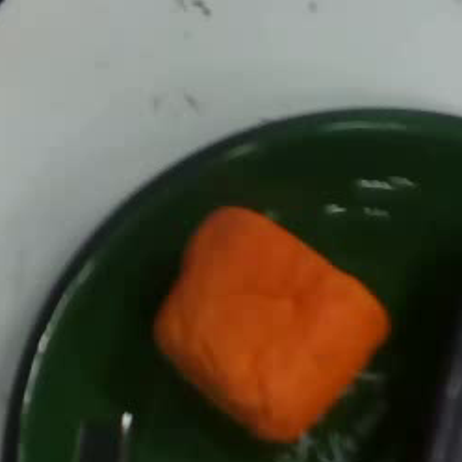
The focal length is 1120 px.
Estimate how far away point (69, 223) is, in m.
0.375
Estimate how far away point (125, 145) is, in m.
0.385
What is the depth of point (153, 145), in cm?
38.4
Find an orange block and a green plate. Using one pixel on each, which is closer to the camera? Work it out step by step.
Orange block: at (269, 329), depth ≈ 30.5 cm
Green plate: at (397, 193), depth ≈ 36.2 cm
Compare the depths: 30.5 < 36.2
Closer: orange block
